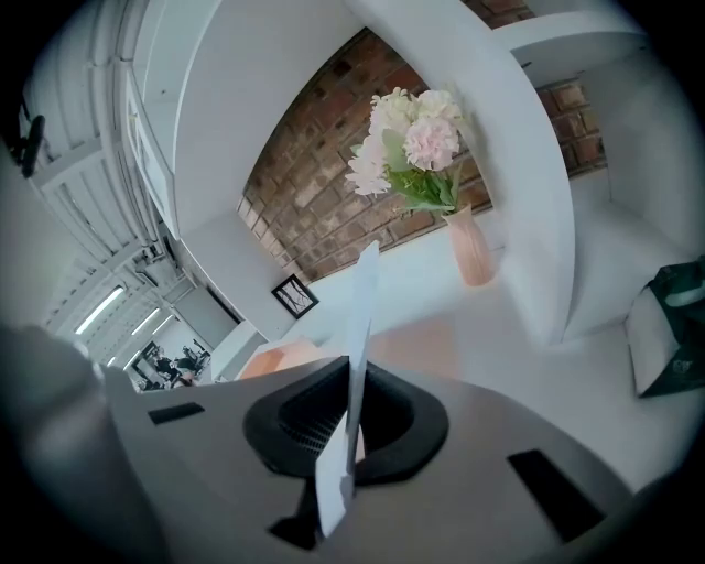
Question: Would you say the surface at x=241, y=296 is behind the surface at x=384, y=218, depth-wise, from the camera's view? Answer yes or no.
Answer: Yes

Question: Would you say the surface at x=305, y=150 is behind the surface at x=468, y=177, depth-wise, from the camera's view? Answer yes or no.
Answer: Yes

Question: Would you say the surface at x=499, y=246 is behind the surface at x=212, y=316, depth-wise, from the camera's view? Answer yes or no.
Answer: No

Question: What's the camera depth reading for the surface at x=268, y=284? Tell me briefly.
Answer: Maybe 0.609 meters.

